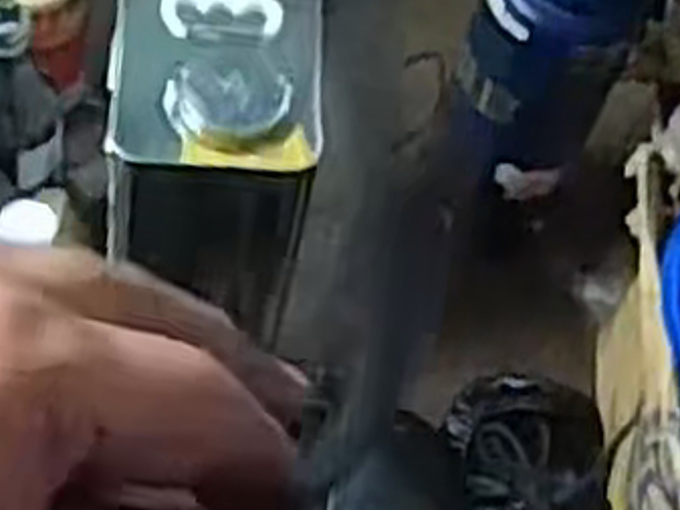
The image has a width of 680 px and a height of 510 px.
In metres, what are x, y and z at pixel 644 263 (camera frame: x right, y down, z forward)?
(0.149, 0.004, 0.739)

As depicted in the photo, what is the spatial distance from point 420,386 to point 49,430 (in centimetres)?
73.5

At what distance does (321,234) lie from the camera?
95.7cm

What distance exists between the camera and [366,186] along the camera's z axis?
96.7 cm

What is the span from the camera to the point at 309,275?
94.9cm

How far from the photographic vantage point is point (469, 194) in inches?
38.19

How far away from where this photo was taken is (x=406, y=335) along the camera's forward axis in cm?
94.2

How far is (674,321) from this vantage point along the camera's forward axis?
2.327 ft

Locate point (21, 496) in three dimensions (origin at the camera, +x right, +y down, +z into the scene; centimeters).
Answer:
(-4.3, 3.3, 19.7)

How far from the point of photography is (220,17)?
783mm

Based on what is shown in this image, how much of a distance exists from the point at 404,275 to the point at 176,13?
0.845ft

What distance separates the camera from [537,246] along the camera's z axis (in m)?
0.967

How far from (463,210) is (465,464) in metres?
0.208

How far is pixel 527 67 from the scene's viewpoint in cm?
83.3

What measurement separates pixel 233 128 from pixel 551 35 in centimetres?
19.6

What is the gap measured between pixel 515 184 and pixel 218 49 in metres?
0.219

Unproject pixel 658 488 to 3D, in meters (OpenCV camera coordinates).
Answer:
(0.152, 0.112, 0.719)
